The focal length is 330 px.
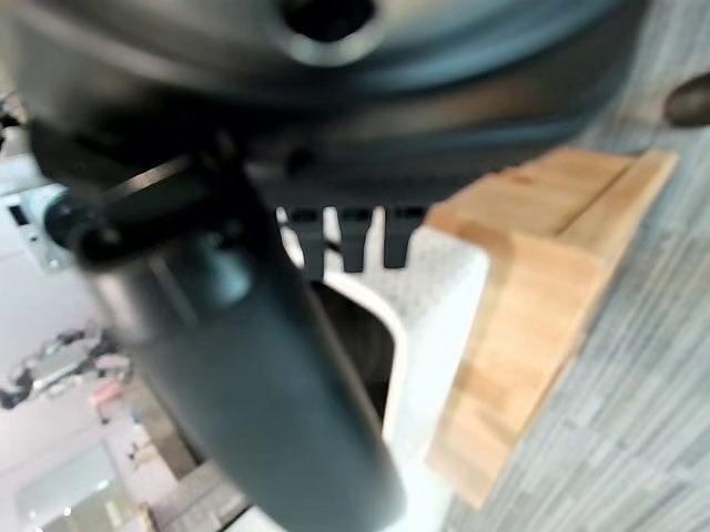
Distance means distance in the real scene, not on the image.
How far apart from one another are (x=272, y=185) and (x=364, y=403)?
5.4cm

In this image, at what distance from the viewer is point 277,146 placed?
0.185 ft

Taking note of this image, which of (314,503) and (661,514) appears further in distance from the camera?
(661,514)

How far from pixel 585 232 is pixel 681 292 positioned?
0.553m

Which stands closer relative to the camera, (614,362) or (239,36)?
(239,36)

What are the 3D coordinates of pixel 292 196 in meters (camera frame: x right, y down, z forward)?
(-0.015, -0.019, 0.079)

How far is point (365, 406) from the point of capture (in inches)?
3.13

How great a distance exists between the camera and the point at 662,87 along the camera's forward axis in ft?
1.682

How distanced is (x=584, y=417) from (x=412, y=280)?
92.7cm

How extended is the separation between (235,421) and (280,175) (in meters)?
0.047

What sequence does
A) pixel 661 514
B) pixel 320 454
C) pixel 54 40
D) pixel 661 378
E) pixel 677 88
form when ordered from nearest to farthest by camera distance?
pixel 54 40, pixel 320 454, pixel 677 88, pixel 661 378, pixel 661 514

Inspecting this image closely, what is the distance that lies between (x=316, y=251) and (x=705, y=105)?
63.4 centimetres

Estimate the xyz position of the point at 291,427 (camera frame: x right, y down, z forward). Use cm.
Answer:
(-1.2, 2.9, 6.4)

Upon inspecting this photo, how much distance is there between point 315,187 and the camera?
2.87 inches

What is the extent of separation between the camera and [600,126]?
1.893 ft

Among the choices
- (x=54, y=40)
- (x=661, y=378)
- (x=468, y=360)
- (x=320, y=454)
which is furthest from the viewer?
(x=661, y=378)

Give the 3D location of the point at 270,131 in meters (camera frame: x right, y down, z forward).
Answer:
(-0.013, -0.023, 0.053)

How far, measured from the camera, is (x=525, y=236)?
0.248 metres

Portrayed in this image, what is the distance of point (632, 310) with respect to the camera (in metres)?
0.684

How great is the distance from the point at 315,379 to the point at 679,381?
924mm

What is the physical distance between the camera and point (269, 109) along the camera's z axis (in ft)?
0.160

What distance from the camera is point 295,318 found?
2.46 inches
